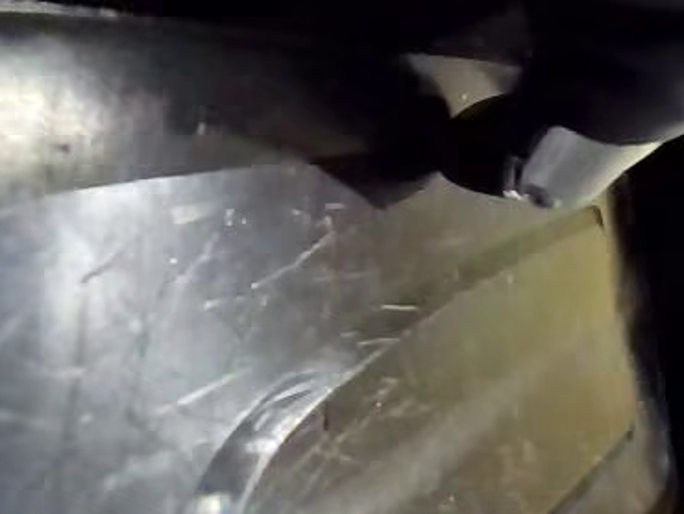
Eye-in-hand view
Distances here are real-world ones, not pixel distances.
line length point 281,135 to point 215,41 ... 0.8 inches.
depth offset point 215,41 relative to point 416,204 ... -1.5 inches.
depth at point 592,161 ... 3.7 inches.
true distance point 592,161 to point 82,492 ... 3.6 inches.
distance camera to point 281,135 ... 4.0 inches.
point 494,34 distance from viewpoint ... 4.1 inches.
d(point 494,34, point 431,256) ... 1.9 inches.
